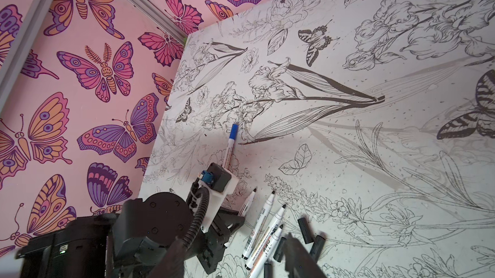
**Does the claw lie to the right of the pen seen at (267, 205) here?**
No

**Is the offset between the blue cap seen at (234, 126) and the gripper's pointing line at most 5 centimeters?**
No

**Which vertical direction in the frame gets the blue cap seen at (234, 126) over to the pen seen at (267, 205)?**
Down

